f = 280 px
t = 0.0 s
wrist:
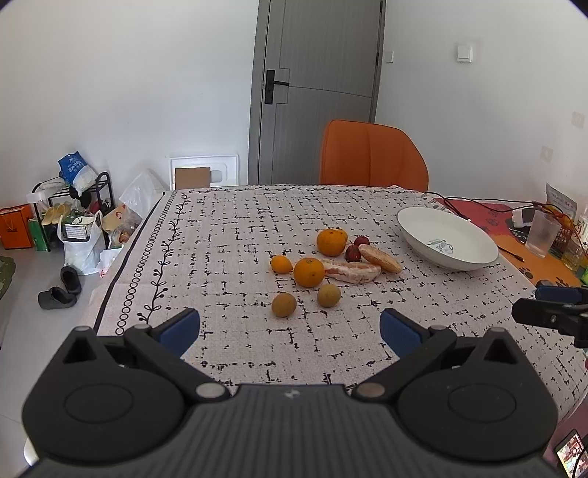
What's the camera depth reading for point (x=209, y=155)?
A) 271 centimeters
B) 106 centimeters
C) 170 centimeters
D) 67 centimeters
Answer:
C
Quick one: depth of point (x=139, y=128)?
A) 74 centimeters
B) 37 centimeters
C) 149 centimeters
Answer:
C
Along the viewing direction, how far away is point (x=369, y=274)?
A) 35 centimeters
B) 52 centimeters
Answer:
A
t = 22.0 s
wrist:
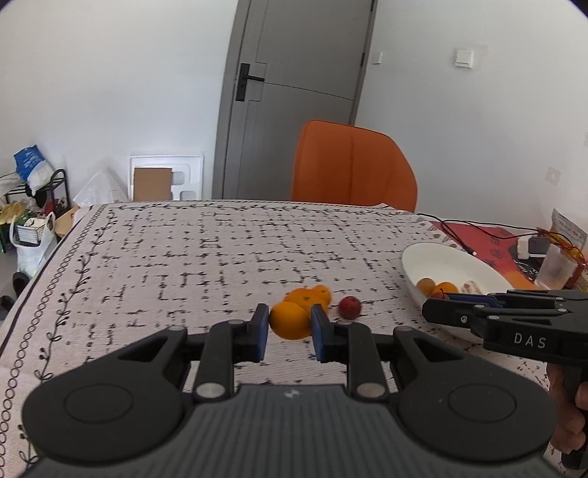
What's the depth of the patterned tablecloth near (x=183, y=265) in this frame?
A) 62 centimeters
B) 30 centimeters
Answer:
B
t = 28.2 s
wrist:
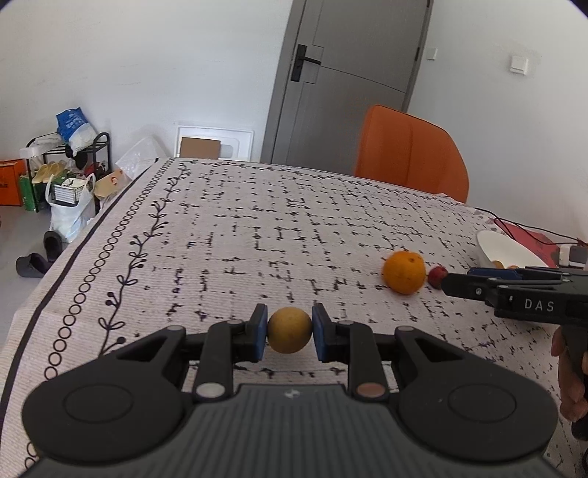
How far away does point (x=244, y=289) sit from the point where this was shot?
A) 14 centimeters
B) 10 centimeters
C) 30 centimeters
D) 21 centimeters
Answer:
D
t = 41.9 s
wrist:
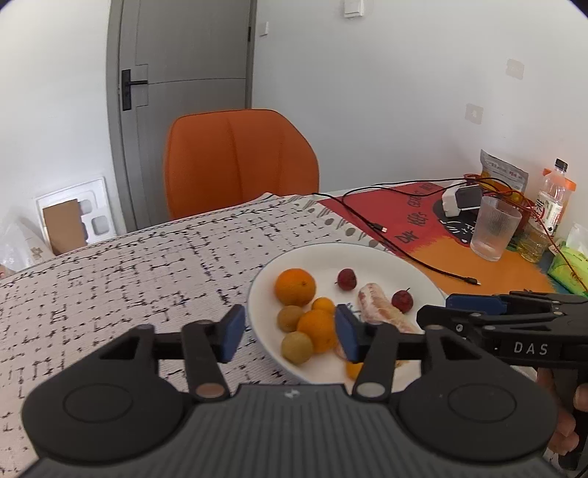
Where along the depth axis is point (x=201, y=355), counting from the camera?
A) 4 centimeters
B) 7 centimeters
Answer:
B
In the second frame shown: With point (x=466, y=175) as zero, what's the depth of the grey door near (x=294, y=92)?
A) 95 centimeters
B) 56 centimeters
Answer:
B
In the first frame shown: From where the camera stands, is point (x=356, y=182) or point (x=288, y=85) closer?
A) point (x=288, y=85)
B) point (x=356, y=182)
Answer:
B
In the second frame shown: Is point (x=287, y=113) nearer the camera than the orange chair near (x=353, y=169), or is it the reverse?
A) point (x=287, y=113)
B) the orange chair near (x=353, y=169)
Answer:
B
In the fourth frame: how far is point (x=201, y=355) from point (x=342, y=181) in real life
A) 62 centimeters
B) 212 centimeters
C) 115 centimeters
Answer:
C
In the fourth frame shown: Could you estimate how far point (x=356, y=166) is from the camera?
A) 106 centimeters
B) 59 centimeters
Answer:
A
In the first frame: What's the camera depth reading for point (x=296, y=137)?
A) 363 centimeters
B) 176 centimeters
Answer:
B
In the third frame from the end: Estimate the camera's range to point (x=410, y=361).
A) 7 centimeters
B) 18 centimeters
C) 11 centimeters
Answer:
A
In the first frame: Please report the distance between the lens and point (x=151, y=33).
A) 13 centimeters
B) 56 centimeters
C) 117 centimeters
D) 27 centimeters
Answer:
C
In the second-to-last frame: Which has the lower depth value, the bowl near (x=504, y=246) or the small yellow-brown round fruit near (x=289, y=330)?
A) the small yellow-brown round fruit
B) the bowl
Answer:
A
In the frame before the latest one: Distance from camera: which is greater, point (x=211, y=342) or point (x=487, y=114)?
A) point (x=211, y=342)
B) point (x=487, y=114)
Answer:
B
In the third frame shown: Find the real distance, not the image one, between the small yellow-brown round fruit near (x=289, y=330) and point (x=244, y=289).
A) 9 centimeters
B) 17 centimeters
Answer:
A
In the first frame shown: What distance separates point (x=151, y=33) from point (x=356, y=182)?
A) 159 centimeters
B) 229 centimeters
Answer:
A
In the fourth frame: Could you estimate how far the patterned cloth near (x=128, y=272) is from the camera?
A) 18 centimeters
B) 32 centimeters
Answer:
B
